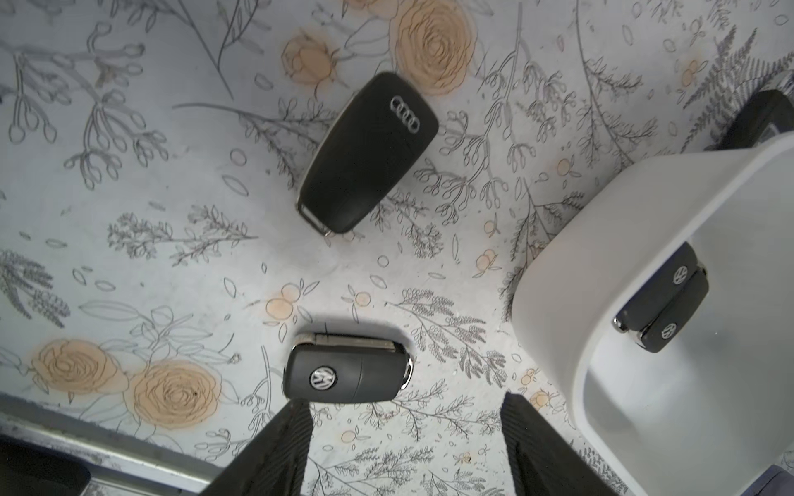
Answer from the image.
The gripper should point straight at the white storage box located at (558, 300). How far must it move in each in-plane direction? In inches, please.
Right: 3.0 inches / up: 0.3 inches.
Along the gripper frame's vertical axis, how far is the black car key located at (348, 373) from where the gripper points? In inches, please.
Down: 1.2 inches.
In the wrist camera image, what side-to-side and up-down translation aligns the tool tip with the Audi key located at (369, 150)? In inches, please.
Left: 0.5 inches / up: 2.8 inches.
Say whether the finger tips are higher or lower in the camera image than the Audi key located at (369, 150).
Lower.
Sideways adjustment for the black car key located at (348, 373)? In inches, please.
Left: 1.1 inches.
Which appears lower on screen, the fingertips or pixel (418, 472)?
Pixel (418, 472).
